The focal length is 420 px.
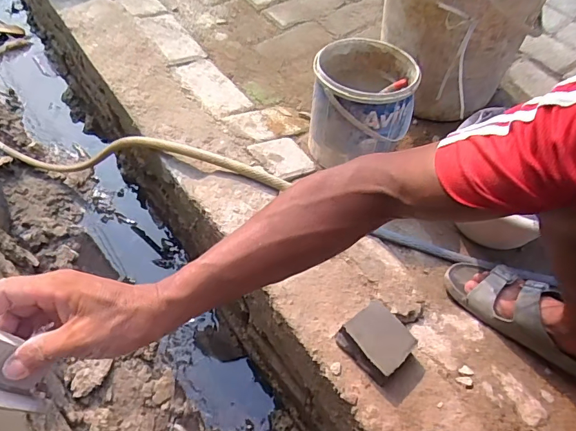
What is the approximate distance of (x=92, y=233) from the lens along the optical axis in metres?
1.088

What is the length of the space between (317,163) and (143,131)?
34.5 cm

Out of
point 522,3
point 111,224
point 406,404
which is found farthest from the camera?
point 111,224

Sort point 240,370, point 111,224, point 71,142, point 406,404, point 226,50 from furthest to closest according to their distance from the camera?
point 71,142
point 111,224
point 226,50
point 240,370
point 406,404

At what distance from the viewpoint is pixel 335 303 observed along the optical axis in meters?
0.617

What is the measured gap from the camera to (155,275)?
1.126m

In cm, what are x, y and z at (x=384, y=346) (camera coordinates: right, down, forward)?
(12.5, 17.0, 55.1)

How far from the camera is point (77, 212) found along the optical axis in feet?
3.633

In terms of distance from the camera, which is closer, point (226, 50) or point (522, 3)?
point (522, 3)

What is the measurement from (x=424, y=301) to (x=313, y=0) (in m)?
0.815

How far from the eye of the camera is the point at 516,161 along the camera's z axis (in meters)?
0.295

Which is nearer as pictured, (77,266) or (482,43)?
(482,43)

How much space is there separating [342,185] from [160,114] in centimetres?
58.5

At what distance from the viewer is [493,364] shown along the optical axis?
617 millimetres

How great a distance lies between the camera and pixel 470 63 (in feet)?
2.438

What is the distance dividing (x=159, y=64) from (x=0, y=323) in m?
0.740

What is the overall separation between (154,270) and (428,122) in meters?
0.775

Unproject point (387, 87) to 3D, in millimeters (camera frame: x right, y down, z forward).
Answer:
(176, -226, 746)

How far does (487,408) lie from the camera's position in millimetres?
555

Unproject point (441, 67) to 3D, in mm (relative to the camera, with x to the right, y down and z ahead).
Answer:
(283, -273, 782)

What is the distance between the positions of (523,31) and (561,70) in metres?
0.301

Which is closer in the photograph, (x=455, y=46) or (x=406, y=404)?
(x=406, y=404)

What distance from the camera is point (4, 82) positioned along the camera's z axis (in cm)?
134.5
